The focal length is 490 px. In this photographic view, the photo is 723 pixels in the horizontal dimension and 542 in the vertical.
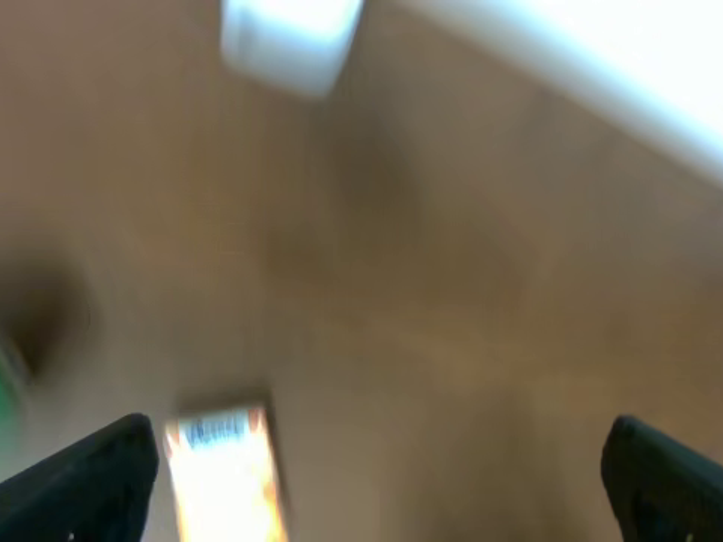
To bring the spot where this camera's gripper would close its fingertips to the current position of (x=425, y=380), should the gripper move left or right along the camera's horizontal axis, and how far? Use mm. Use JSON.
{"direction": "right", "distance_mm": 48}

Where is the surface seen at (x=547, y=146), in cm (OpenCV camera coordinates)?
(19.3, -12.9, 50.1)

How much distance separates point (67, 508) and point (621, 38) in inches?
20.32

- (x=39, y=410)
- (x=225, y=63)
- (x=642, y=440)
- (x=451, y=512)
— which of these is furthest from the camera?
(x=225, y=63)

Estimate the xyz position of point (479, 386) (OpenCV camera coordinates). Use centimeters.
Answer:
(9.7, 9.4, 39.8)

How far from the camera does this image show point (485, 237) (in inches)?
17.33

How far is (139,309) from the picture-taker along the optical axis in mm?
321

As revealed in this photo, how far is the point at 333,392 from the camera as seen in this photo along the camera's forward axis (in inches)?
13.88

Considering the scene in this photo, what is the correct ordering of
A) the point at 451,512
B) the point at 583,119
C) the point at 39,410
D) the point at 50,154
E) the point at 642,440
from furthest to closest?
1. the point at 583,119
2. the point at 451,512
3. the point at 50,154
4. the point at 39,410
5. the point at 642,440

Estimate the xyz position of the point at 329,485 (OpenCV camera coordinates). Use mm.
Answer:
(-22, 147, 335)

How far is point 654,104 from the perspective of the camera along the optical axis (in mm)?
486

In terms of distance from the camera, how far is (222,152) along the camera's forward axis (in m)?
0.369

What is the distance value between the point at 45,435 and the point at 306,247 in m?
0.201

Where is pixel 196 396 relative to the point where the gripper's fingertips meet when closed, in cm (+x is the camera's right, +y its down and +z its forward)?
(-10.8, 4.8, 22.4)

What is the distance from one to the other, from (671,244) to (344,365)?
41.2 cm

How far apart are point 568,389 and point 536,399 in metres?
0.038

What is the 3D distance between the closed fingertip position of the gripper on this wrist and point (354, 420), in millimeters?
268

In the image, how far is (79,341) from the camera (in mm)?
304

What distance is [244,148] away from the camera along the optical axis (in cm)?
37.7

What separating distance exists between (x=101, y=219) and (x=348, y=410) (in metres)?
0.213

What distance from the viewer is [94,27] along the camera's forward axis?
35.9 centimetres

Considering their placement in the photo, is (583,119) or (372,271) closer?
(372,271)

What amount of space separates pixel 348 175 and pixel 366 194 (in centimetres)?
2.2

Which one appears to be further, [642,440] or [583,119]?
[583,119]

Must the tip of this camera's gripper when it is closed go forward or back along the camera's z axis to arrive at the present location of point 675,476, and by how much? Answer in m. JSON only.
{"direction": "back", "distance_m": 0.025}

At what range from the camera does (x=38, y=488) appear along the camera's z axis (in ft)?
0.228

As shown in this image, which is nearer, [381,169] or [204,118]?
[204,118]
